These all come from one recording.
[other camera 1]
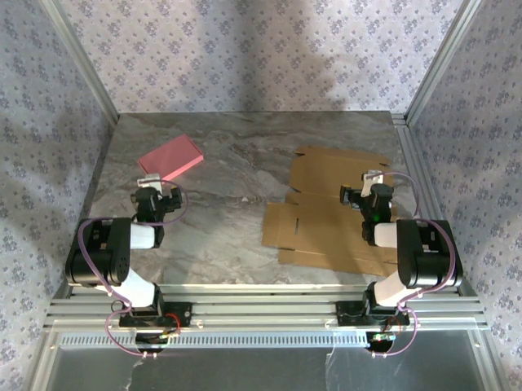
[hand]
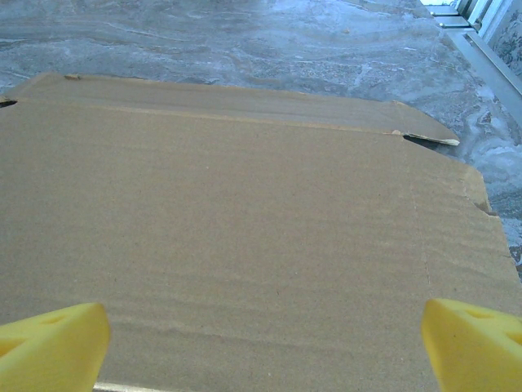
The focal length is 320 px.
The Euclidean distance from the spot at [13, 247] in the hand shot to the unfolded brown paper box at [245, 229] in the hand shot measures 126 millimetres.
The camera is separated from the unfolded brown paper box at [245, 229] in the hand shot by 178 millimetres.
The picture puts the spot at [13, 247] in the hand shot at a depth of 170 millimetres.
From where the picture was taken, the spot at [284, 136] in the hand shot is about 225 millimetres away.
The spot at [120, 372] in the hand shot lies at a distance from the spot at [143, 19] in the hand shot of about 333 millimetres.
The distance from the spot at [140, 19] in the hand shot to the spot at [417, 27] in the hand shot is 290 millimetres.
